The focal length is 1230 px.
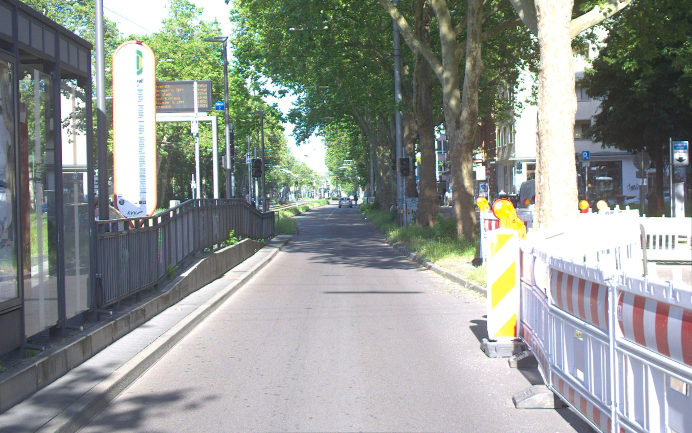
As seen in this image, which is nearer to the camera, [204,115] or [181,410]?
[181,410]

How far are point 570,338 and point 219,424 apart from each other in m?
2.47

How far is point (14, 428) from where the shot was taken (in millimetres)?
7666

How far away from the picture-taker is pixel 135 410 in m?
8.90

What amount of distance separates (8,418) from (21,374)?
0.60 meters

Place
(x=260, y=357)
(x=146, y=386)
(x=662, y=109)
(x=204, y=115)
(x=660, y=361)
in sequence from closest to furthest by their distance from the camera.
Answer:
(x=660, y=361), (x=146, y=386), (x=260, y=357), (x=204, y=115), (x=662, y=109)

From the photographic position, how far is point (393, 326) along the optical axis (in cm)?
1464

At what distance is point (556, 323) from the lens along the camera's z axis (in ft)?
30.9

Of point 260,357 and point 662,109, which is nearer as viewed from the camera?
point 260,357

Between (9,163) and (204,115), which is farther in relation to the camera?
(204,115)

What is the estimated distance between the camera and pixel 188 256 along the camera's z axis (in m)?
18.1

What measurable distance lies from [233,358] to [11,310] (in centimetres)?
340

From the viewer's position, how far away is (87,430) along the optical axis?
8.06m

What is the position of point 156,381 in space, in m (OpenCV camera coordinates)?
(-1.56, 1.40, 10.28)

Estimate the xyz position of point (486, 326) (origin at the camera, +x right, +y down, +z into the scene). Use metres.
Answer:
(1.70, 1.35, 14.64)

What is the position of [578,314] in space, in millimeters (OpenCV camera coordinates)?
(1537, 668, 8088)

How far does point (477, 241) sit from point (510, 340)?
15429 millimetres

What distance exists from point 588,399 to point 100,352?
484 cm

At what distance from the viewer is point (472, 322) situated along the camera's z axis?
15196 millimetres

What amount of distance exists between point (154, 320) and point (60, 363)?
4.39 m

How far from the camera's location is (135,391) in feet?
32.1

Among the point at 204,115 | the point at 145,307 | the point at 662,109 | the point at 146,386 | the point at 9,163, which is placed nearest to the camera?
the point at 9,163

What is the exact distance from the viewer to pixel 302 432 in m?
8.00
